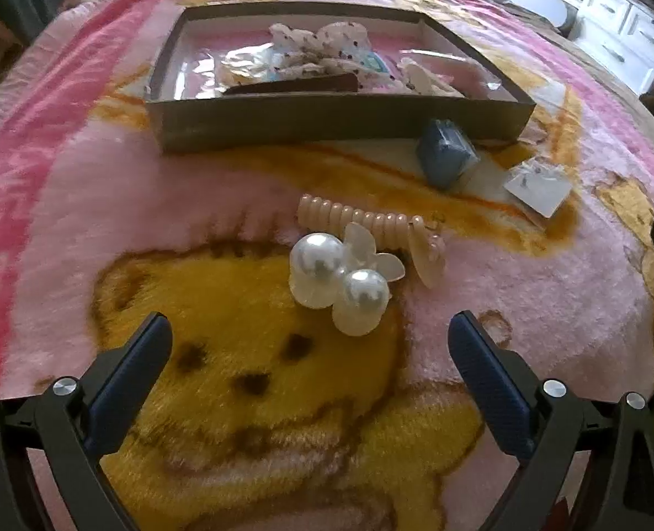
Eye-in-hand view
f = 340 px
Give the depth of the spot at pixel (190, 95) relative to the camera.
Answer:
231 millimeters
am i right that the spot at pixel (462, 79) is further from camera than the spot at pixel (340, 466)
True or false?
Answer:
true
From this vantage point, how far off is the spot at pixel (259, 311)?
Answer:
143 millimeters
